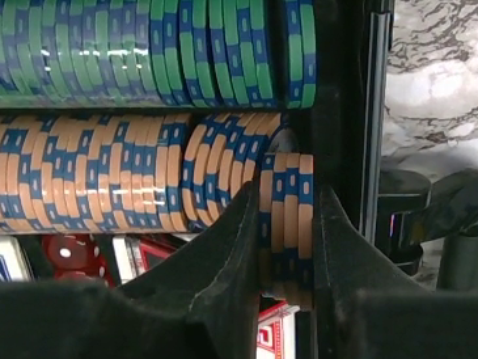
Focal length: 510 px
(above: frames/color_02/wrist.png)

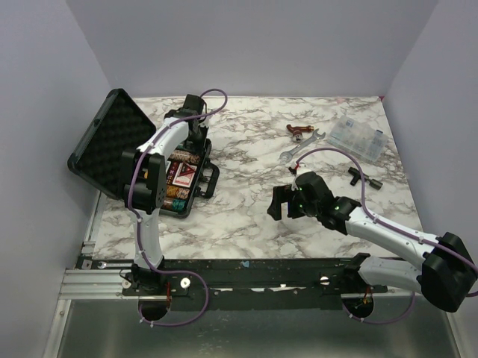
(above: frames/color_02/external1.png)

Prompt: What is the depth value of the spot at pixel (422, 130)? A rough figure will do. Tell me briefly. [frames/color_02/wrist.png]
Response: Looks like 186 mm.

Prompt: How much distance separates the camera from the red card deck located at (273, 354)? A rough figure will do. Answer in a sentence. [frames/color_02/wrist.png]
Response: I'd say 219 mm.

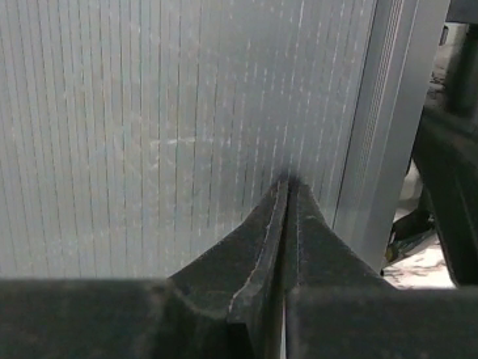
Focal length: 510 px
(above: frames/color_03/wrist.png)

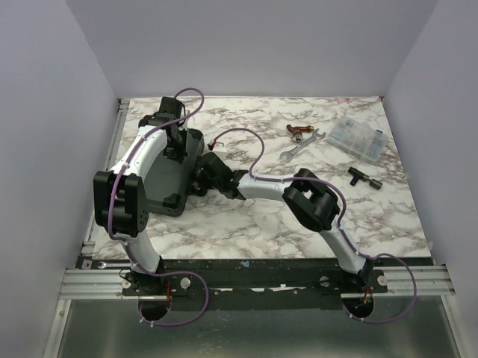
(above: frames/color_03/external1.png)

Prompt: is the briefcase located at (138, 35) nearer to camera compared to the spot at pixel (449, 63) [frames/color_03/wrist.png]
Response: Yes

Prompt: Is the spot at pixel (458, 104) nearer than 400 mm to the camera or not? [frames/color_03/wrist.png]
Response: Yes

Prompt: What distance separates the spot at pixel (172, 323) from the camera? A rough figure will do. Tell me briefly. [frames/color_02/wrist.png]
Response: Close to 48 mm.

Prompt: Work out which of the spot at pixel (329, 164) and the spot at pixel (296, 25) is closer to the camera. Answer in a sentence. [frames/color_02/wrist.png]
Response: I'd say the spot at pixel (296, 25).

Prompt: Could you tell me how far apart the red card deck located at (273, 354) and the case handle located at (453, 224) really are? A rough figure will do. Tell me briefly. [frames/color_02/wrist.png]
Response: Approximately 95 mm.

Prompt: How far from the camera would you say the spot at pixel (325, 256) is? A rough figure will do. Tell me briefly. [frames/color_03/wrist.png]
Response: About 91 mm.

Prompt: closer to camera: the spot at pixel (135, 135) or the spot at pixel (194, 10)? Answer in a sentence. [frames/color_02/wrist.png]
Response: The spot at pixel (194, 10) is closer to the camera.

